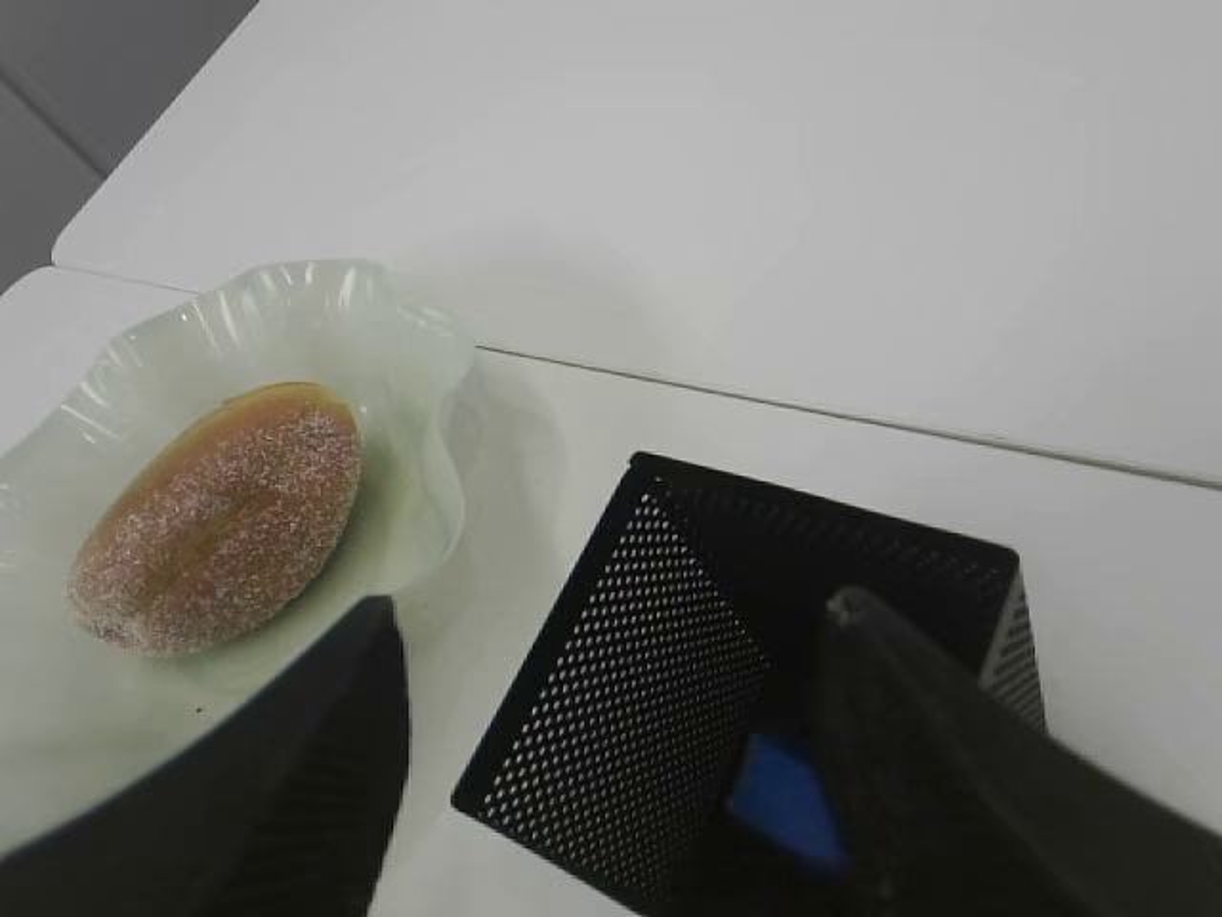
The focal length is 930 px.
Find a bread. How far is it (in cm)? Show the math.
Position in the image: (220, 518)
Endpoints: (111, 643), (348, 407)
Span in the image = √((348 − 111)² + (643 − 407)²) = 334 px
True span ≈ 11.1 cm
Distance = focal length × true span / span in the image = 930 × 11.1 / 334 = 30.9 cm
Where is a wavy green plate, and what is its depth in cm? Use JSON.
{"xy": [411, 365], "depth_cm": 34.4}
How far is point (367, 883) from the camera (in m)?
0.10
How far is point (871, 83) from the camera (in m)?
0.38
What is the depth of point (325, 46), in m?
0.61
